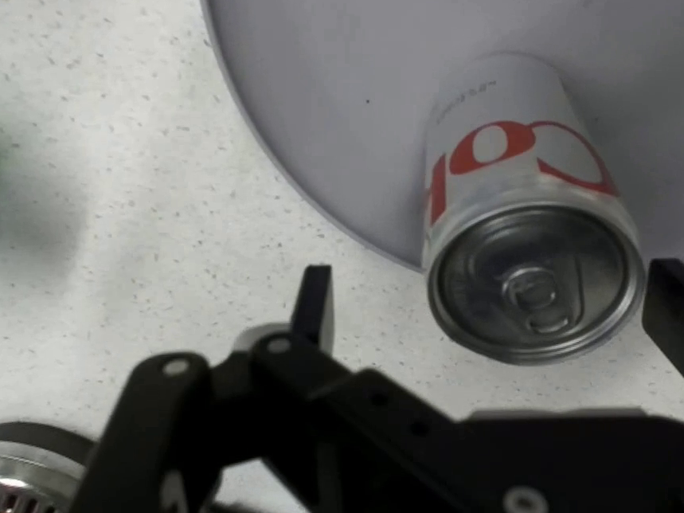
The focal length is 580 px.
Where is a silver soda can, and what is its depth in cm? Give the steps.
Pixel: (532, 263)
Endpoints: (425, 232), (614, 185)
Span in the image = sqrt((614 - 425)**2 + (232 - 185)**2) = 195 px
Physical span ~ 5.0 cm
Distance from the camera = focal length * physical span / span in the image = 580 * 5.0 / 195 = 14.9 cm
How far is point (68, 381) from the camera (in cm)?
34.6
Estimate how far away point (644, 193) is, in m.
0.247
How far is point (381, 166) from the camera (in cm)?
24.8
